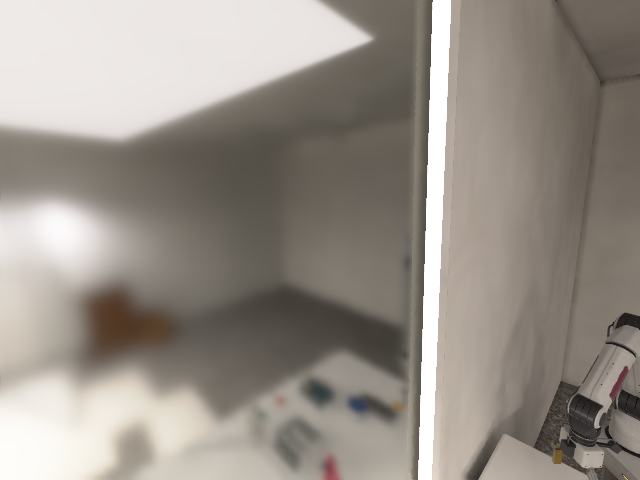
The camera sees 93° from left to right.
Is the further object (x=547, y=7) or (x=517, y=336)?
(x=517, y=336)

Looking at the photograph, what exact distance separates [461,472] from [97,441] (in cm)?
124.6

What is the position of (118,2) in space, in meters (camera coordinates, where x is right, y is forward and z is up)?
(-0.159, 0.240, 0.188)

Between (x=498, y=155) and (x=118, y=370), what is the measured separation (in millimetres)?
1081

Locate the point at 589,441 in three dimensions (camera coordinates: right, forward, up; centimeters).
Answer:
(80.5, 90.6, -60.2)

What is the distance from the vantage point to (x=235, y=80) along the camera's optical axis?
1.027 ft

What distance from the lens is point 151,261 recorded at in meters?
0.278

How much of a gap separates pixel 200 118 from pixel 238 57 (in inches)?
3.13

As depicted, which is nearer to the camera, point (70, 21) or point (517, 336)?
point (70, 21)

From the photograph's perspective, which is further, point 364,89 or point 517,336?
point 517,336

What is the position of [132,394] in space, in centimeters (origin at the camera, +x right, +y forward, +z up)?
(-17.3, 28.0, -14.3)

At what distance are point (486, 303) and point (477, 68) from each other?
73.2cm

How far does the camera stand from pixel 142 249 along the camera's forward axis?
0.892ft

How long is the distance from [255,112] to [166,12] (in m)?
0.110

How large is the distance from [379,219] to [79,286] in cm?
40.7

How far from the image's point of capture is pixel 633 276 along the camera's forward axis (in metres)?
2.379

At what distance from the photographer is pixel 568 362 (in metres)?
2.778

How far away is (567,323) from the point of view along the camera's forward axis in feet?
8.809

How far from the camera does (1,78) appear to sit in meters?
0.202

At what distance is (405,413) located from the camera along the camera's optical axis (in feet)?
2.183

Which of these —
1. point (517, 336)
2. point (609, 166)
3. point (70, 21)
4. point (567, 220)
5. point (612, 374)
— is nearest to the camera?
point (70, 21)

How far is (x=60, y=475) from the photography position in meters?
0.249

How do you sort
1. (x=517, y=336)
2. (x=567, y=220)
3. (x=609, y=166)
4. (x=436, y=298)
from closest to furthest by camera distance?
(x=436, y=298), (x=517, y=336), (x=567, y=220), (x=609, y=166)
